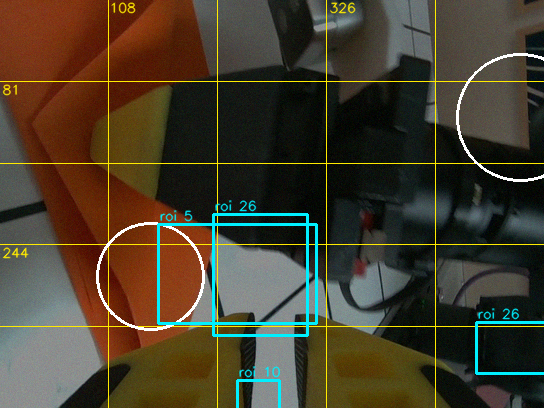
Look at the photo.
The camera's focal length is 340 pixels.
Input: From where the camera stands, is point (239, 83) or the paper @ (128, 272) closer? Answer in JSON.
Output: {"estimate": "point (239, 83)"}
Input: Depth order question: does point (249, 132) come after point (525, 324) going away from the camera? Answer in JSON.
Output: {"estimate": false}
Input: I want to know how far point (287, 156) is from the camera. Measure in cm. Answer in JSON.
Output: {"estimate_cm": 10.9}
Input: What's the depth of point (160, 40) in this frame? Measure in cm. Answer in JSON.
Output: {"estimate_cm": 15.0}
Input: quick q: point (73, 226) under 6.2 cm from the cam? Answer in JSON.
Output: {"estimate": false}
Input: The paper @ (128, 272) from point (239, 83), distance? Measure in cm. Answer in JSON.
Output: {"estimate_cm": 8.9}
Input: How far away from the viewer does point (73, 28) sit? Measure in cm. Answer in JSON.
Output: {"estimate_cm": 12.4}
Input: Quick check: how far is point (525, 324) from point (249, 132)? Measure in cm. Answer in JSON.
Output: {"estimate_cm": 34.0}
